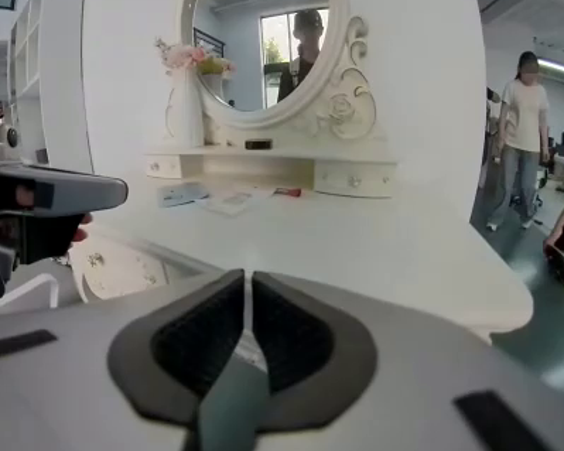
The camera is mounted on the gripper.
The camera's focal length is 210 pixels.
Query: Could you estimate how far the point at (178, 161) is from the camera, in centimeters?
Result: Roughly 54.2 cm.
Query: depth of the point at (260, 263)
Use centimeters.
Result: Looks like 26.5 cm.
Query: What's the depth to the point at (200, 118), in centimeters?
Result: Estimated at 52.6 cm.
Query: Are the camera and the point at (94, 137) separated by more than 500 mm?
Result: yep
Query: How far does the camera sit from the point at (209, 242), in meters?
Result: It's about 0.299 m away.
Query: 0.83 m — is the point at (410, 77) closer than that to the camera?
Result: yep
